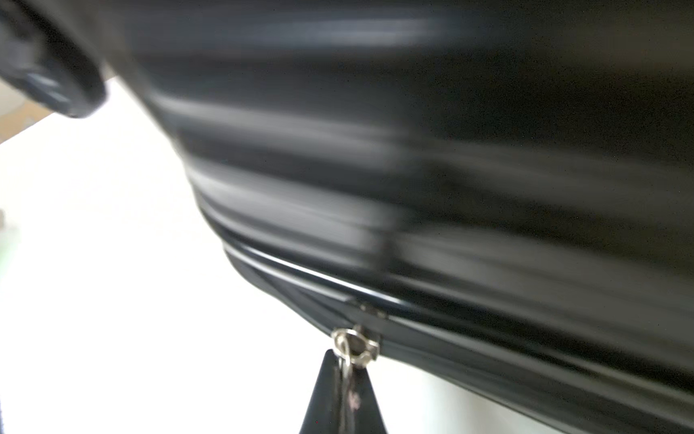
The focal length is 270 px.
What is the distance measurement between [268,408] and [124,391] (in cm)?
10.8

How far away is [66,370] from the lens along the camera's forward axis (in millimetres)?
195

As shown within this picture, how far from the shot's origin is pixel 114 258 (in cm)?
24.3

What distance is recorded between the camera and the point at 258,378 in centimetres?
17.5

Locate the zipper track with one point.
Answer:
(468, 349)

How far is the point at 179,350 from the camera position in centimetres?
19.2

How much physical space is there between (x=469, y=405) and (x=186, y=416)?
171mm

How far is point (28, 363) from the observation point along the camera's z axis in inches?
7.96

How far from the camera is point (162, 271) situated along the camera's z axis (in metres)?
0.23

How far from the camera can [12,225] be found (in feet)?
0.94

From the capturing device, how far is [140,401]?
178 millimetres

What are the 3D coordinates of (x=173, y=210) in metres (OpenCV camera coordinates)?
(-0.174, -0.007, 0.263)

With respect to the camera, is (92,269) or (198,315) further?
(92,269)

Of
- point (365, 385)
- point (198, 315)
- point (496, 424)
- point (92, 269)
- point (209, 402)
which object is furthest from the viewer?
point (92, 269)

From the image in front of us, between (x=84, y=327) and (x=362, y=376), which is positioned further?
(x=84, y=327)

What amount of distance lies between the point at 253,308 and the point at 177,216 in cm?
12.9

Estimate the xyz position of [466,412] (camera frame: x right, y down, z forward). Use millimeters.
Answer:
(65, 99, 153)

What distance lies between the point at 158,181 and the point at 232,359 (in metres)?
0.21
